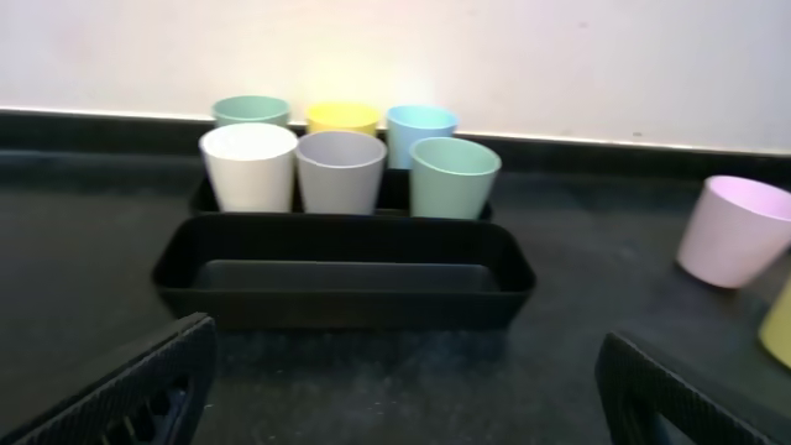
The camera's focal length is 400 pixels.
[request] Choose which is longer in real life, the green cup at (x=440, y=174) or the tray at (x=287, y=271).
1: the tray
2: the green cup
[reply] 1
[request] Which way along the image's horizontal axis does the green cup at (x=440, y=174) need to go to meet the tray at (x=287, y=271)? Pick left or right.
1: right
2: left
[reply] 2
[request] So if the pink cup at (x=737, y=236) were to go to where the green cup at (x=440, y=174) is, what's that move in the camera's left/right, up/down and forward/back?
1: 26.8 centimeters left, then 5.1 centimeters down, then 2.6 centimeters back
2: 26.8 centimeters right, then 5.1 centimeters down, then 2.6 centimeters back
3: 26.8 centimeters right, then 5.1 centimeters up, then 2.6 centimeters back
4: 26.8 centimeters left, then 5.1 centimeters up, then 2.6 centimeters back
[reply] 4
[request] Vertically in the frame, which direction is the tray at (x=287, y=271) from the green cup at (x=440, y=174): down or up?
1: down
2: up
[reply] 1
